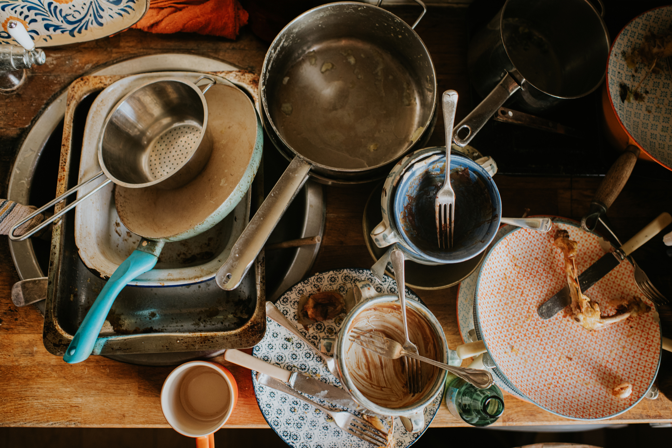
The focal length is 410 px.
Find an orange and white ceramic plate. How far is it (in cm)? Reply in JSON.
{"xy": [559, 338], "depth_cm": 53.4}
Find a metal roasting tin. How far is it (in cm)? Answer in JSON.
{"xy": [144, 304], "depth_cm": 53.9}
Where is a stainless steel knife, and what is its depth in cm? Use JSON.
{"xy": [297, 381], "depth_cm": 51.5}
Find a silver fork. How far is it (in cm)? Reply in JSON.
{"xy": [446, 189], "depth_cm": 45.6}
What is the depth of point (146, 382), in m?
0.554
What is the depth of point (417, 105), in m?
0.574
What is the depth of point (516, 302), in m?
0.535
